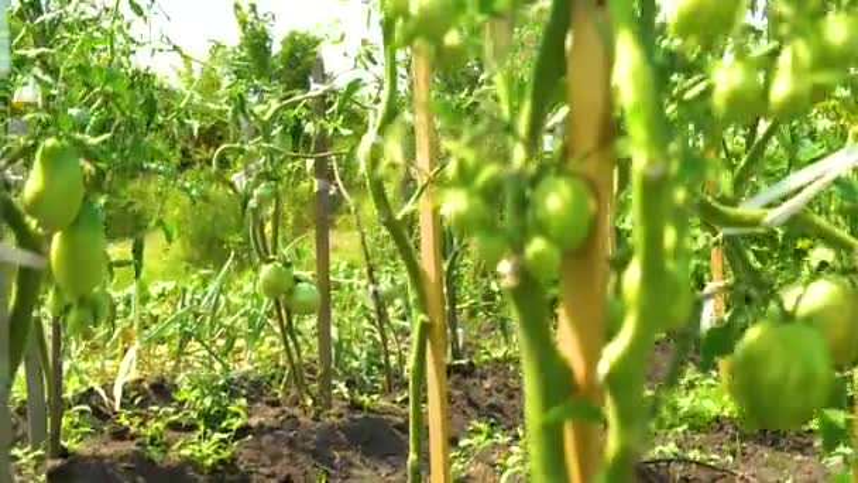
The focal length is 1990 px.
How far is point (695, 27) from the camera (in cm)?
125.6
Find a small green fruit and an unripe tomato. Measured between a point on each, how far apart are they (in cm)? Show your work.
Small green fruit: at (79, 253), depth ≈ 150.7 cm
Unripe tomato: at (781, 374), depth ≈ 124.9 cm
Difference in the image plane ≈ 49.2 cm
Depth difference = 150.7 - 124.9 = 25.8 cm
Straight-line distance = √(difference in the image plane² + depth difference²) = √(49.2² + 25.8²) = 55.6 cm
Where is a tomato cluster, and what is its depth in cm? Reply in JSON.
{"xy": [69, 233], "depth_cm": 150.3}
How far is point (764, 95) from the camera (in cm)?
130.1
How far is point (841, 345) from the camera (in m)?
1.36
